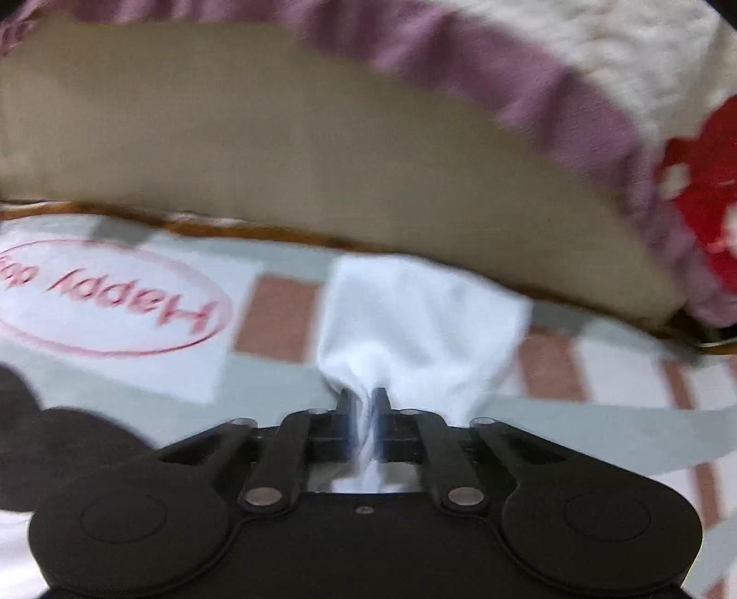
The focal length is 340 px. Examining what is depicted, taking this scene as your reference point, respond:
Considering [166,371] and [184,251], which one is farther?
[184,251]

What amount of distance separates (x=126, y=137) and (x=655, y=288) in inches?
20.55

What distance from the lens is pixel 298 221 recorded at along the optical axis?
255mm

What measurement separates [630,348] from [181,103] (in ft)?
1.413

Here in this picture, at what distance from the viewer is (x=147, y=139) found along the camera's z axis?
0.655 ft

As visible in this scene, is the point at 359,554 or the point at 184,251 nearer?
the point at 359,554

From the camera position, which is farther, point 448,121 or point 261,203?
point 261,203

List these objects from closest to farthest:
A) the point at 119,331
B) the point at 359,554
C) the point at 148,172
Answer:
1. the point at 359,554
2. the point at 119,331
3. the point at 148,172

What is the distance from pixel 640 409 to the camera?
0.207 meters

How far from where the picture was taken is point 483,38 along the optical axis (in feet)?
0.386

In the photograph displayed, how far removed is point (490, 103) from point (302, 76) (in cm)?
11.5

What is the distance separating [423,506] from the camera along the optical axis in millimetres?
56

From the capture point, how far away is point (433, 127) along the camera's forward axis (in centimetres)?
19.3

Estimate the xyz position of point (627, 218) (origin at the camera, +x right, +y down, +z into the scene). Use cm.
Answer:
(21.7, -8.3, 21.2)

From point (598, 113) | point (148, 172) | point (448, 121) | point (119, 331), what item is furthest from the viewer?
point (148, 172)

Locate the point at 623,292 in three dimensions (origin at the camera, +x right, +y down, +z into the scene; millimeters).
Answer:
(266, -27, 278)

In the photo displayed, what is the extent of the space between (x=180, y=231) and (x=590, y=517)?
0.895 feet

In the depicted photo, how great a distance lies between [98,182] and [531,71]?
0.339 m

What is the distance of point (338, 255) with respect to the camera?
240 mm

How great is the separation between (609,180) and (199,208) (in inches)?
11.74

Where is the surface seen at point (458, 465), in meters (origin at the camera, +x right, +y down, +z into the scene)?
(0.020, 0.031, 0.067)

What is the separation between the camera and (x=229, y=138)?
205 mm

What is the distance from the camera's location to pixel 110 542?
34 millimetres
